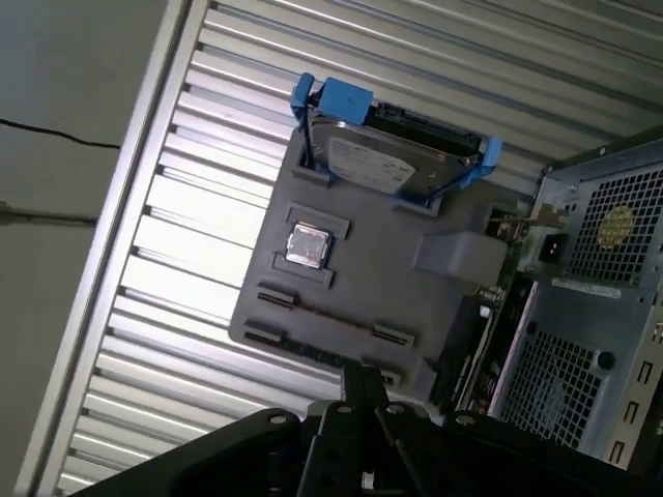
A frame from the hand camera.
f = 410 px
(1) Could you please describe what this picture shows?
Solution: A black gripper reaches over a grey tray holding computer parts, including a hard drive in a blue-clipped bracket and a processor, on a ribbed metallic surface beside an open computer case.
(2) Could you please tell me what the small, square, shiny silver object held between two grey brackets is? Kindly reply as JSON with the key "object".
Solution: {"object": "computer processor (CPU)"}
(3) Tell me if the ram @ [466, 347] is beyond 40 cm from the camera. Reply YES or NO.
Solution: NO
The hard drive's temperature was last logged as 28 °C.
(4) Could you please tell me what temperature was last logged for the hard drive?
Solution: 28 °C
(5) how much behind pixel [568, 222] is pixel [97, 93]
Reply in plain English.
Solution: That's about 84 cm.
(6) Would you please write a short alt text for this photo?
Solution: Computer parts on a grey tray next to an open computer case, seen from above a black gripper.
(7) what is distance between pixel [97, 93] and the ram @ [466, 347]
Reply in plain English.
Solution: 129 cm
